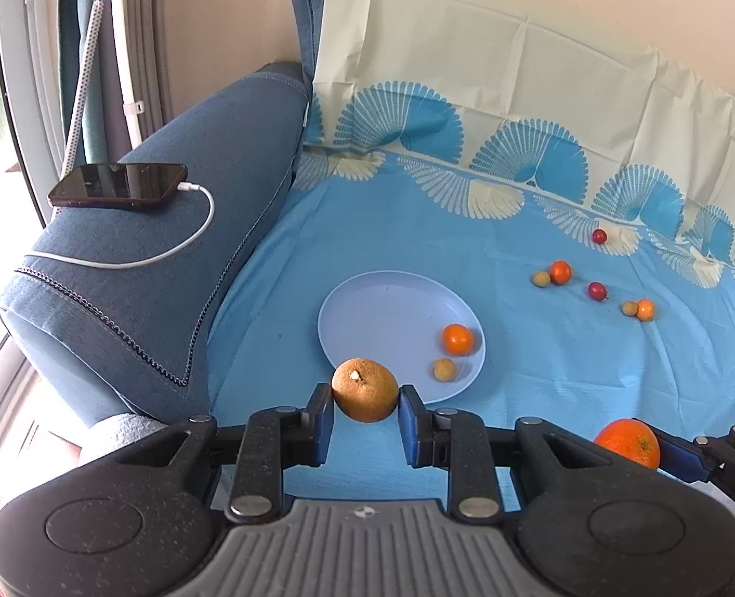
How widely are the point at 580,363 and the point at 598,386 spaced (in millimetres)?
41

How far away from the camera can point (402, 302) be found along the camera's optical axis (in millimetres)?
492

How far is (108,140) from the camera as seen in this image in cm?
70.6

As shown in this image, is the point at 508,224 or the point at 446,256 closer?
the point at 446,256

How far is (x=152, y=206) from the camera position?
323 millimetres

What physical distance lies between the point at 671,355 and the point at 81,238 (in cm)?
80.0

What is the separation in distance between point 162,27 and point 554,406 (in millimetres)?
1202

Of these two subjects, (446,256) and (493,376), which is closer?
(493,376)

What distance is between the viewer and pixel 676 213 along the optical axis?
0.685 meters

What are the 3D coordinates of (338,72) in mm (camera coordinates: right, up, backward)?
(-56, 428, -642)

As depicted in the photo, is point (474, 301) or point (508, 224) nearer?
point (474, 301)

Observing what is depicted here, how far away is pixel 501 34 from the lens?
582mm

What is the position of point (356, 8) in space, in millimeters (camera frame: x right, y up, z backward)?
(-22, 553, -585)

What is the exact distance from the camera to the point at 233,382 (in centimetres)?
38.8

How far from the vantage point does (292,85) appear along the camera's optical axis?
2.235 ft

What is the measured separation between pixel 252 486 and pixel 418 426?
0.180ft

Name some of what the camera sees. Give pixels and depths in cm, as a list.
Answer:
- brown fruit (364, 389): 13.3 cm

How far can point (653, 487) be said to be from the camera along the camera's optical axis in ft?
0.178
